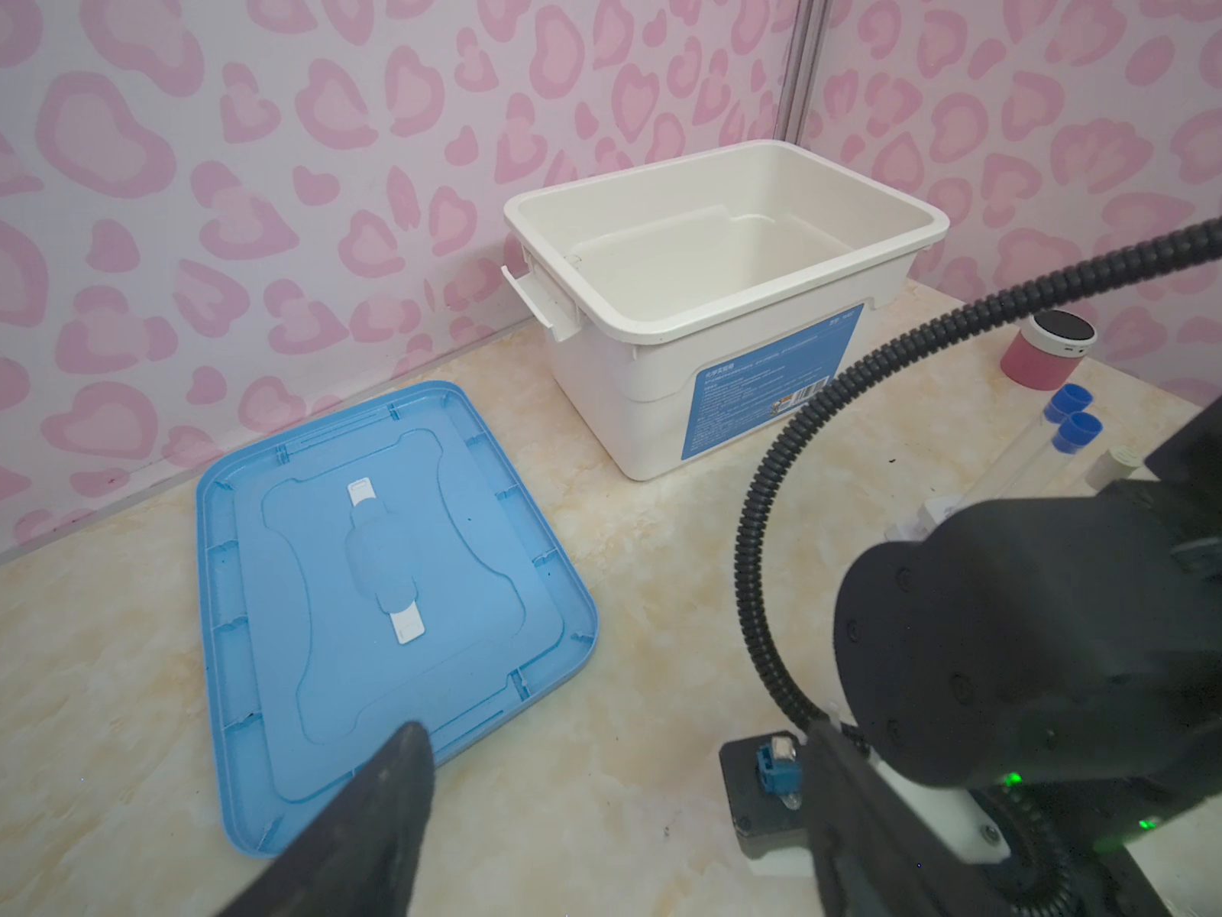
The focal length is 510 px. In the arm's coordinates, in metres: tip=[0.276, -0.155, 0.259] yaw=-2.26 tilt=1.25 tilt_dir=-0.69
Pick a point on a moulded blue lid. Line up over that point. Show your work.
Moulded blue lid: at (394, 597)
Where the gripper would land: below the image
Gap right in the image ≈ -0.162 m
Gap up in the image ≈ 0.178 m
Image right, in the arm's axes = (cos(yaw), sin(yaw)) = (cos(-2.26), sin(-2.26)) = (-0.636, -0.772)
Image up, in the arm's axes = (-sin(yaw), cos(yaw)) = (0.772, -0.636)
Move = gap right * image right + gap up * image up = -0.162 * (-0.636, -0.772) + 0.178 * (0.772, -0.636) = (0.240, 0.012) m
New position = tip + move = (0.276, -0.155) + (0.240, 0.012) = (0.516, -0.143) m
Length of the move = sqrt(0.240^2 + 0.012^2) = 0.240 m
Lined up to begin with (within 0.02 m)? 0.240 >= 0.02, so no
